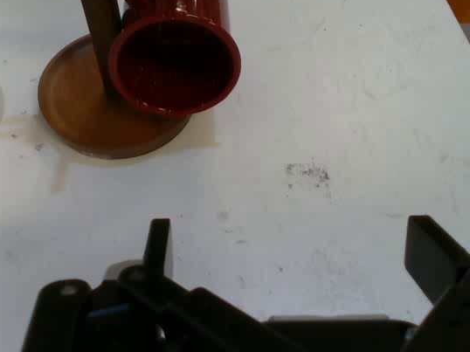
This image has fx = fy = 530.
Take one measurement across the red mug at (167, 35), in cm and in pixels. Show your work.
Real span ~ 8.1 cm
Edge pixels: (118, 35), (231, 35)
Span in the image = 231 - 118 = 113 px
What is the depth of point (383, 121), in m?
0.46
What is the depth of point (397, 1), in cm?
55.4
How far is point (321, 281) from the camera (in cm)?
38.4
